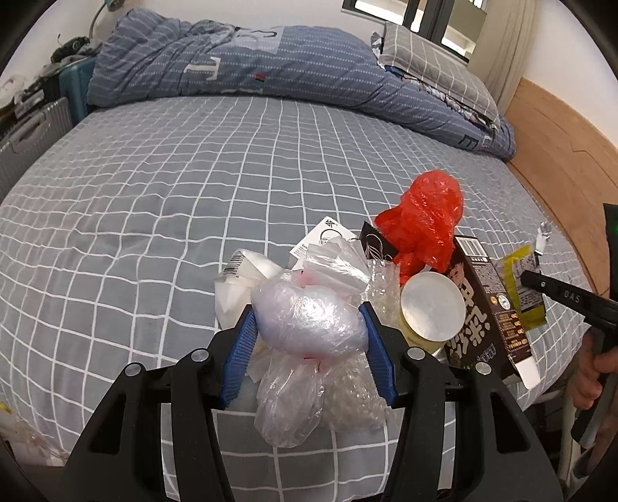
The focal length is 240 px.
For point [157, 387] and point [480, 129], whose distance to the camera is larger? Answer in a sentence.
Of point [157, 387] and point [480, 129], the camera is farther from point [480, 129].
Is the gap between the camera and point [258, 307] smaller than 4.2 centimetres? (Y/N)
N.
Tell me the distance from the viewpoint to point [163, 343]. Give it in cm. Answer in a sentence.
The distance between the lens and point [163, 343] is 16.9 centimetres.
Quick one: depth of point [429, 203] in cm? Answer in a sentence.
The distance between the lens and point [429, 203] is 21.9 centimetres.
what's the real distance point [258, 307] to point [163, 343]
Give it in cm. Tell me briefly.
Straight-line distance, point [258, 307] to point [163, 343]: 13.4 centimetres.
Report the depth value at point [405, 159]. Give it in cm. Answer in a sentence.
Point [405, 159] sits 56.0 centimetres from the camera.
